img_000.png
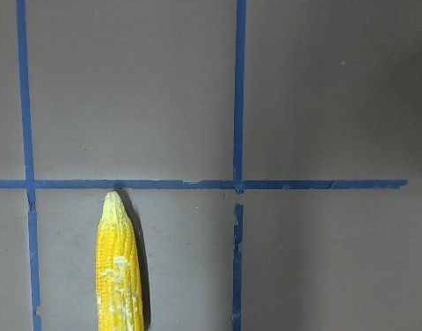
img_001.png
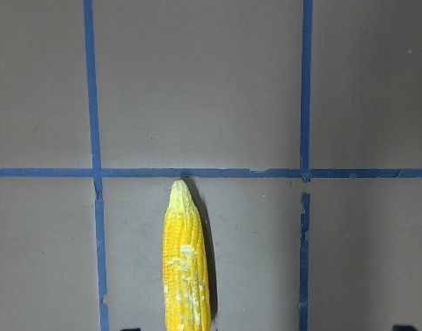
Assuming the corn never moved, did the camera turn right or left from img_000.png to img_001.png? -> left
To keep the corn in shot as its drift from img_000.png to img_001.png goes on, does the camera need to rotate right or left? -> right
